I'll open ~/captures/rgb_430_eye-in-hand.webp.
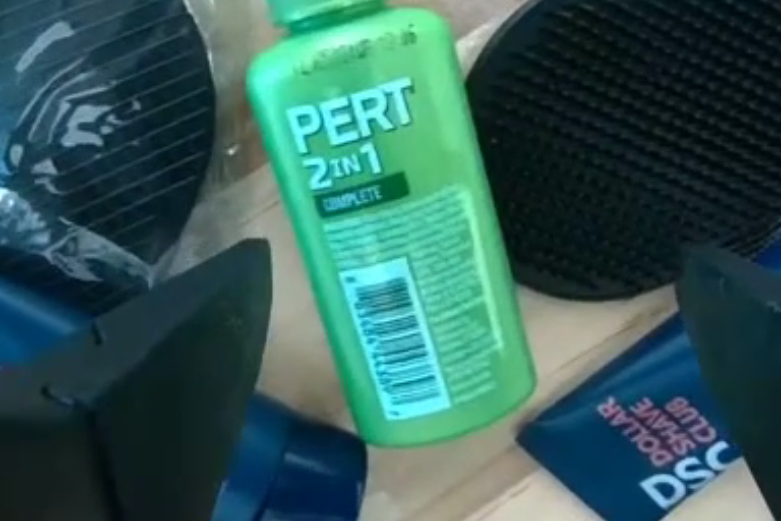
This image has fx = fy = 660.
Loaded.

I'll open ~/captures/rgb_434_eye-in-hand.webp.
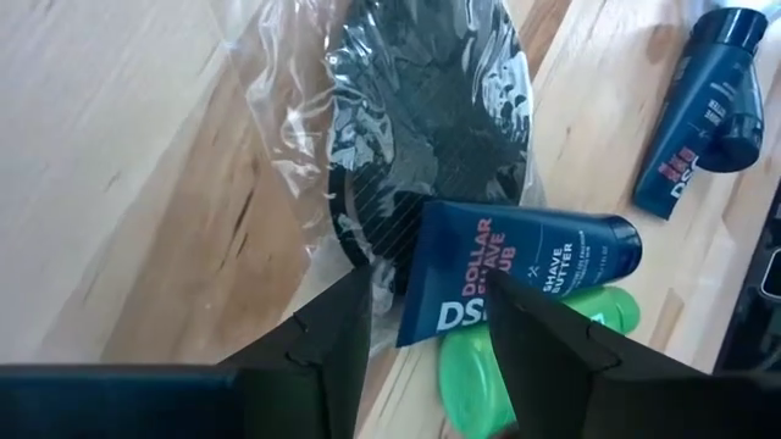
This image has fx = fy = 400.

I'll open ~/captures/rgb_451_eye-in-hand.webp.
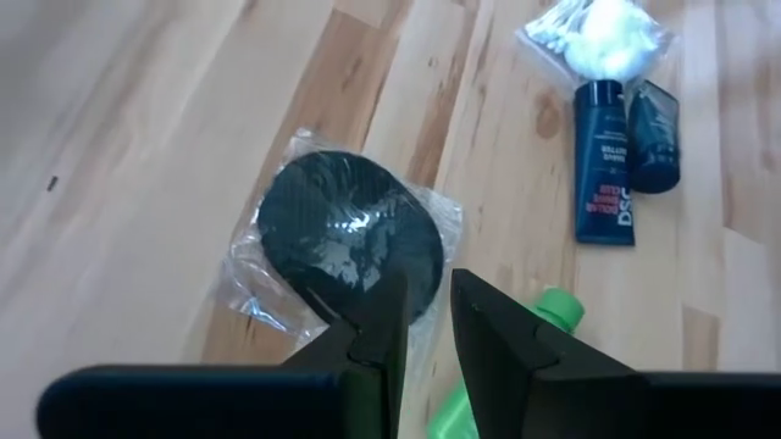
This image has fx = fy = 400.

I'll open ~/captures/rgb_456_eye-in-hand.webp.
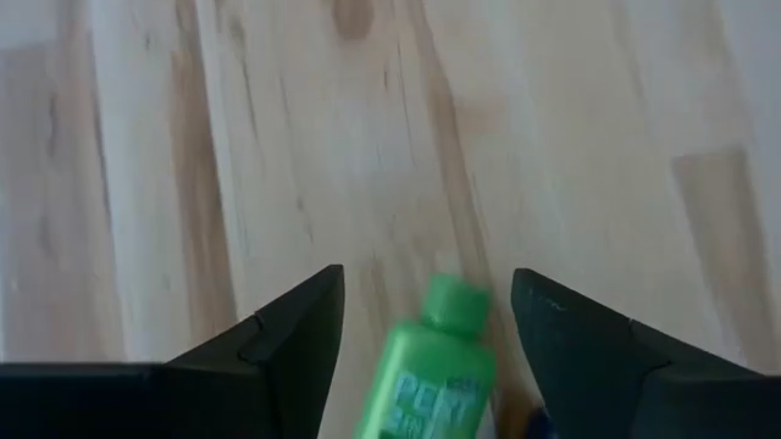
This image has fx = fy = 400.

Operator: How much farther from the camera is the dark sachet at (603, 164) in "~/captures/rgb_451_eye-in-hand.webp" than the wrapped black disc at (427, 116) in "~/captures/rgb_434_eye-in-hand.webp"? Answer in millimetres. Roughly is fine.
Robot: 133 mm
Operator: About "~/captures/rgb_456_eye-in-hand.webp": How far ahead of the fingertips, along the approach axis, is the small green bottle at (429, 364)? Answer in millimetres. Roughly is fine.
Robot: about 8 mm
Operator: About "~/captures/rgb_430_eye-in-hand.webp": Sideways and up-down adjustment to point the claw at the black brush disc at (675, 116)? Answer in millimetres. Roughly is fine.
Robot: right 48 mm; up 16 mm
